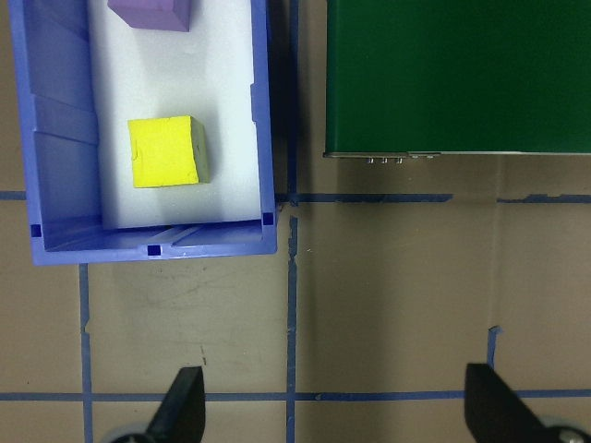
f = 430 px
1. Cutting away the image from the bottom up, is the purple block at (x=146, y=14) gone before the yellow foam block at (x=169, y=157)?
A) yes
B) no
B
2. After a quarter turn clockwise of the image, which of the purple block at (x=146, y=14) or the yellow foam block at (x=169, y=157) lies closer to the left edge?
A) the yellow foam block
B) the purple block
A
